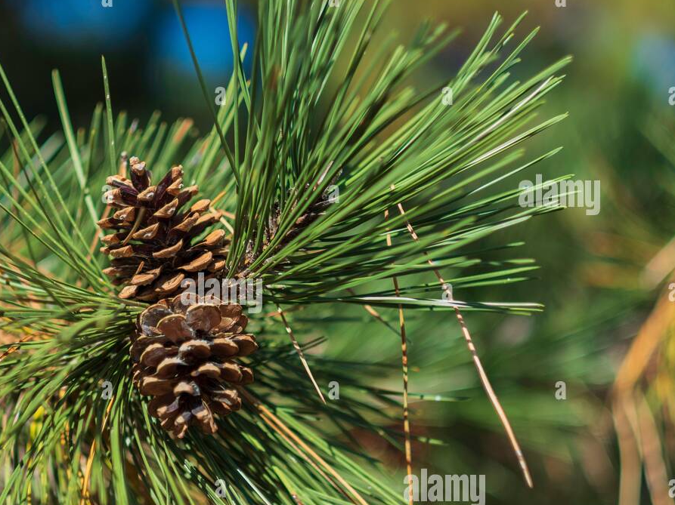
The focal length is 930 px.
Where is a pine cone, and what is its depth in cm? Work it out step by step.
Position in the image: (191, 361)
Opposite edges: (183, 437), (197, 297)
Apparent span = sqrt((197 - 183)**2 + (437 - 297)**2) = 141 px
True span ~ 7.0 cm
Depth = focal length * true span / apparent span = 930 * 7.0 / 141 = 46.2 cm
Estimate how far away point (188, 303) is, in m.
0.47
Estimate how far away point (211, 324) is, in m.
0.47
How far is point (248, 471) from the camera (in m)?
0.52
